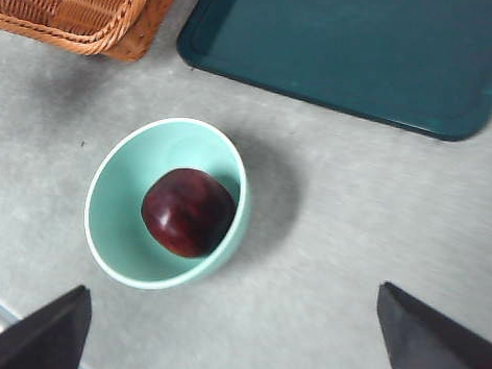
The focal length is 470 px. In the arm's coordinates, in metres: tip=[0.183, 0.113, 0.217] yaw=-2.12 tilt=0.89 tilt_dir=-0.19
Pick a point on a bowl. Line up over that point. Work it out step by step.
Bowl: pixel (116, 208)
Spot straight below the gripper: (359, 364)
Error right in the picture ≈ -0.158 m
Error up in the picture ≈ 0.107 m
Picture right, in the arm's axes = (cos(yaw), sin(yaw)) = (cos(-2.12), sin(-2.12)) = (-0.522, -0.853)
Picture up, in the arm's axes = (-sin(yaw), cos(yaw)) = (0.853, -0.522)
Move = error right × picture right + error up × picture up = -0.158 × (-0.522, -0.853) + 0.107 × (0.853, -0.522) = (0.174, 0.079) m
Goal = tip + move = (0.183, 0.113) + (0.174, 0.079) = (0.357, 0.192) m
Length of the move = √(0.174² + 0.079²) = 0.191 m
Lined up to begin with (within 0.02 m)? 0.191 ≥ 0.02, so no
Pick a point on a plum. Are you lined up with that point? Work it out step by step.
Plum: pixel (189, 212)
Spot straight below the gripper: (359, 364)
Error right in the picture ≈ -0.089 m
Error up in the picture ≈ 0.090 m
Picture right, in the arm's axes = (cos(yaw), sin(yaw)) = (cos(-2.12), sin(-2.12)) = (-0.522, -0.853)
Picture up, in the arm's axes = (-sin(yaw), cos(yaw)) = (0.853, -0.522)
Move = error right × picture right + error up × picture up = -0.089 × (-0.522, -0.853) + 0.090 × (0.853, -0.522) = (0.123, 0.029) m
Goal = tip + move = (0.183, 0.113) + (0.123, 0.029) = (0.306, 0.142) m
Length of the move = √(0.123² + 0.029²) = 0.126 m
Lined up (within 0.02 m)? 0.126 ≥ 0.02, so no
